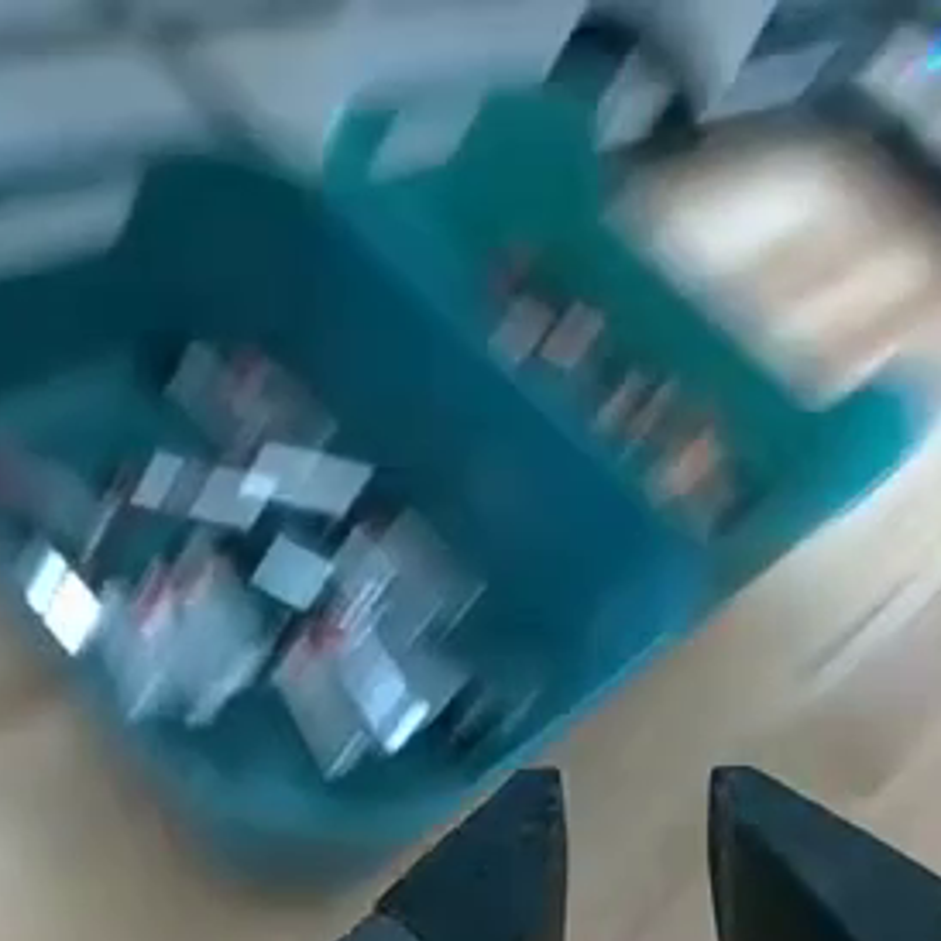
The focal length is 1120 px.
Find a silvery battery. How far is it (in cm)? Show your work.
Location: (310, 479)
Opposite edges: (252, 466), (358, 493)
Size in the image = √((358 − 252)² + (493 − 466)²) = 109 px
Physical size ≈ 3.4 cm
Distance from the camera = focal length × physical size ÷ size in the image = 1120 × 3.4 ÷ 109 = 34.9 cm
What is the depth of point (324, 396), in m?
0.366
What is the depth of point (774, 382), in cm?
42.0
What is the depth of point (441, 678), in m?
0.326
